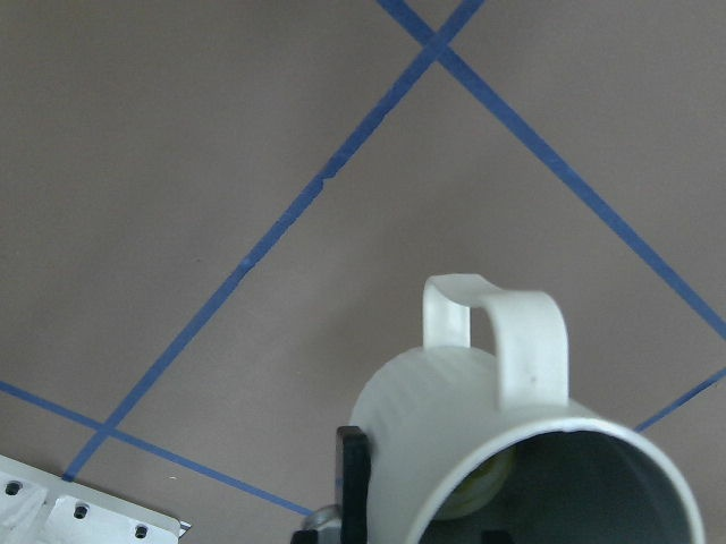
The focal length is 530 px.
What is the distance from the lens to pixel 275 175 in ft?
1.093

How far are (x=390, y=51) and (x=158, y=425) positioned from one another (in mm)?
347

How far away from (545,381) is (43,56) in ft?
0.996

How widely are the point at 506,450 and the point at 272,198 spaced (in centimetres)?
22.1

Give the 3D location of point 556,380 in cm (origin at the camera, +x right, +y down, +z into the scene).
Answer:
(5.1, 2.8, 13.9)

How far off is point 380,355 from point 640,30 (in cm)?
27.9

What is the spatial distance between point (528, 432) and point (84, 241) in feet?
1.044

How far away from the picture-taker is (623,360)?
1.472 ft

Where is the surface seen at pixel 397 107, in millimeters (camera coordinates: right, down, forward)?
(20, -101, 316)

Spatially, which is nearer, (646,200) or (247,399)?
(646,200)

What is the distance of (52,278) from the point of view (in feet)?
1.179

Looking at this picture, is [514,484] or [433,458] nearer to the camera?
[433,458]

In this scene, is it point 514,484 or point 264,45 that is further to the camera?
point 264,45

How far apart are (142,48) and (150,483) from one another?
37.7cm

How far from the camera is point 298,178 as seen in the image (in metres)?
0.335

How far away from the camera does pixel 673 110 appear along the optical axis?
331mm

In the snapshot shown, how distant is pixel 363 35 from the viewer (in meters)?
0.293

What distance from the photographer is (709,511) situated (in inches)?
23.30

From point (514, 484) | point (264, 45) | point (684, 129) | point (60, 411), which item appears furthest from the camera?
point (60, 411)

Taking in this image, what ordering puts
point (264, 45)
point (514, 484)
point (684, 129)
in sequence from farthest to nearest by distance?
point (684, 129), point (264, 45), point (514, 484)

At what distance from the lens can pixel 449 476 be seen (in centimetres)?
12.4

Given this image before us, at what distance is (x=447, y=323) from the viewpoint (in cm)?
18.5

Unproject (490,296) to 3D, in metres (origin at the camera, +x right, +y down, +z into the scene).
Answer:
(0.036, 0.006, 0.150)
